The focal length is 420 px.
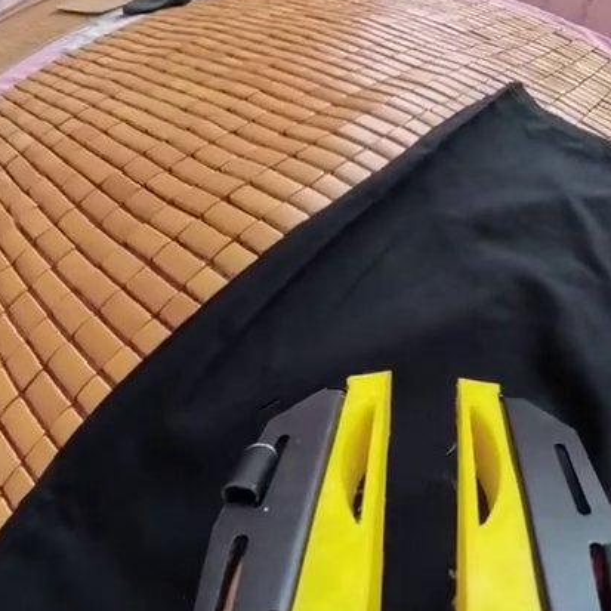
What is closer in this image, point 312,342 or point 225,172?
point 312,342

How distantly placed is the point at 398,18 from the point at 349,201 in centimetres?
48.8

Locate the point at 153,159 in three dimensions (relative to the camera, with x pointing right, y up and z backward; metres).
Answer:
(-0.137, 0.129, -0.359)

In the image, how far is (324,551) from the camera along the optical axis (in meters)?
0.068

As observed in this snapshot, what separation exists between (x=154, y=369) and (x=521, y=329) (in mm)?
206

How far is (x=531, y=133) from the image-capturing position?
35.3cm

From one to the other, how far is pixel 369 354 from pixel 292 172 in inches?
6.90

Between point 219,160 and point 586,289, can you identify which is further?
point 219,160

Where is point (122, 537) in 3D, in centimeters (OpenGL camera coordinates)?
(-9.4, -10.3, -17.5)

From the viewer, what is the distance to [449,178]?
1.007ft

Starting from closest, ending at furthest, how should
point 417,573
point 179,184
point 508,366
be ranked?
1. point 417,573
2. point 508,366
3. point 179,184

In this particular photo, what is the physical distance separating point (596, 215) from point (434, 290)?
174 millimetres

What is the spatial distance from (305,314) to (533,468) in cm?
17.3

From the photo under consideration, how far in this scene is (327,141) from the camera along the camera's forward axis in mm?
352

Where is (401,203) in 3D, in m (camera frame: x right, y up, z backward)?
(0.064, 0.073, -0.288)

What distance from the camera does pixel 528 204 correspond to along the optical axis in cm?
28.8

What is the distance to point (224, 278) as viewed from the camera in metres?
0.268

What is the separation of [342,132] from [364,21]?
13.09 inches

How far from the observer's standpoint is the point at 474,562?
0.059 m

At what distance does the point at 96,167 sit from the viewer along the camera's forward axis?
364mm

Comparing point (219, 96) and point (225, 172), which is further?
point (219, 96)

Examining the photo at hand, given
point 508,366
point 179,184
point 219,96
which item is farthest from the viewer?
point 219,96

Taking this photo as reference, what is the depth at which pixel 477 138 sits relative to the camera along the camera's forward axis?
0.338 meters
